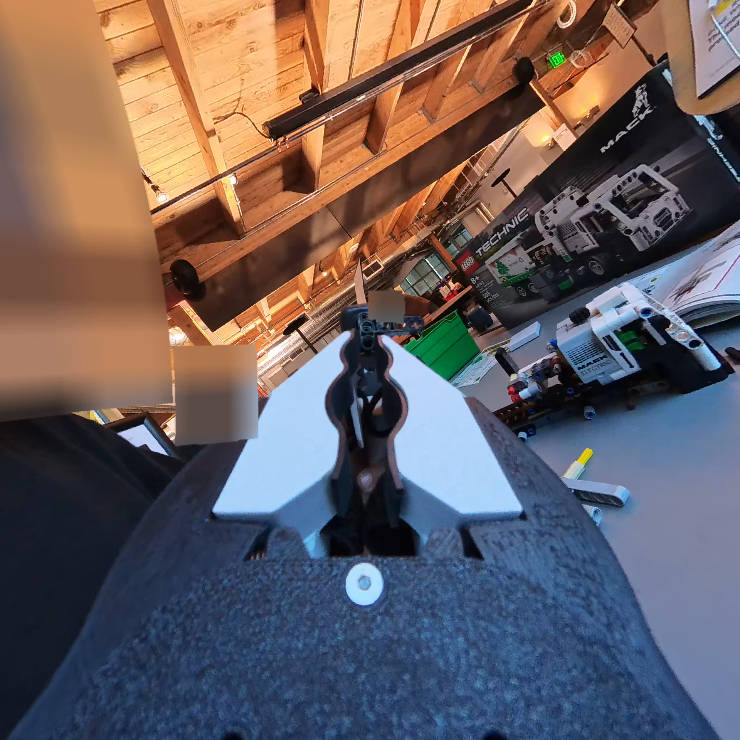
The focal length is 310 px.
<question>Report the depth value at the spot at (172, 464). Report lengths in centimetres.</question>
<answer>roughly 34.3 centimetres</answer>
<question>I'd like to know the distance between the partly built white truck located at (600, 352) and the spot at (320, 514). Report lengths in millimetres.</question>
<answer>roughly 226 millimetres</answer>
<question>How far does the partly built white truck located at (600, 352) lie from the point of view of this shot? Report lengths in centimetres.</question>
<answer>roughly 21.3 centimetres</answer>
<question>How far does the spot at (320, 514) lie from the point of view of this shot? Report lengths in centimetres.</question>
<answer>roughly 7.0 centimetres</answer>
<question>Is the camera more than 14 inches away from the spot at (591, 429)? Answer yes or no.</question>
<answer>no</answer>
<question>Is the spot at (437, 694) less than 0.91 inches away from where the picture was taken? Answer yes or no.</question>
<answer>no</answer>
